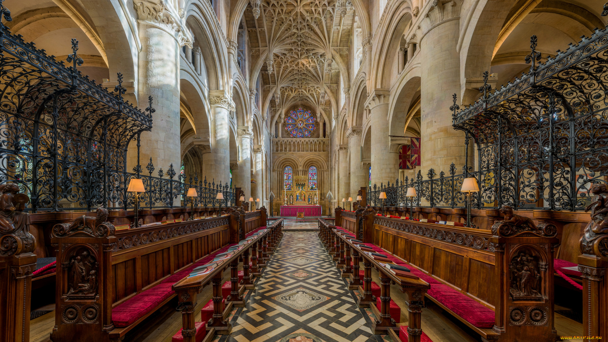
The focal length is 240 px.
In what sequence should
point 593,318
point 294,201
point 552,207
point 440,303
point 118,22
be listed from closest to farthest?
1. point 593,318
2. point 440,303
3. point 552,207
4. point 118,22
5. point 294,201

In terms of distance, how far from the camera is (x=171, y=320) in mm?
3186

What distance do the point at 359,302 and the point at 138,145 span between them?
529 centimetres

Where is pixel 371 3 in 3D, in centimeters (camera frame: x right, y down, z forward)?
(357, -891, 1298)

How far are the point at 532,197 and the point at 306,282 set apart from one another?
13.1 feet

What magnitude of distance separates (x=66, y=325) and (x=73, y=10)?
8.67 m

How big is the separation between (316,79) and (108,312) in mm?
24274

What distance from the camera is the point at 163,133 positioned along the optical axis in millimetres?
6613

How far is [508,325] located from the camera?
206cm

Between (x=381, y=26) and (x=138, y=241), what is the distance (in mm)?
12240

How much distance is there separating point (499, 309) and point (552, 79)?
3.00m

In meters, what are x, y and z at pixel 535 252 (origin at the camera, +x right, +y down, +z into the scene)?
(1.97, 0.69, 2.08)

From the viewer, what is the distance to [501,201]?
4.16m

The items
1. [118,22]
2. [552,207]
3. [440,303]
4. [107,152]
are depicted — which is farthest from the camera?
[118,22]

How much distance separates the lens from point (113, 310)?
2.36m

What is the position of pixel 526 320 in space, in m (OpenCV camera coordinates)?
(1.88, 1.26, 2.06)

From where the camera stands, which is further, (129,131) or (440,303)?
(129,131)

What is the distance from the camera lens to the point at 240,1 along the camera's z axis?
13227 mm

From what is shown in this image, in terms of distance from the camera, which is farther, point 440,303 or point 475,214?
point 475,214

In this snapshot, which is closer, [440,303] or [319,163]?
[440,303]

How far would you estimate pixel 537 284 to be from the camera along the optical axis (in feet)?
6.84

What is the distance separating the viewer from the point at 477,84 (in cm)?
609

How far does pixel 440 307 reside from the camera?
136 inches
